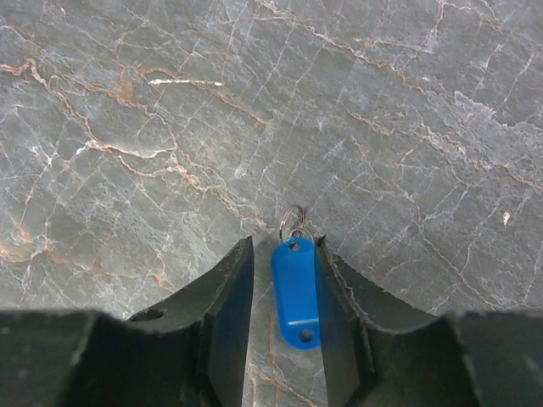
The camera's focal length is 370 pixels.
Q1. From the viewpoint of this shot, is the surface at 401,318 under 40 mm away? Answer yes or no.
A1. No.

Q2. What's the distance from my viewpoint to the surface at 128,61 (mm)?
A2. 170

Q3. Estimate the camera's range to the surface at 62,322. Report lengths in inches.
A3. 1.3

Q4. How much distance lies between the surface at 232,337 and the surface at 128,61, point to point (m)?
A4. 0.139

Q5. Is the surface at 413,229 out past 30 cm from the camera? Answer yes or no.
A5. No.

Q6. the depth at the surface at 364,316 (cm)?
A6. 7.1

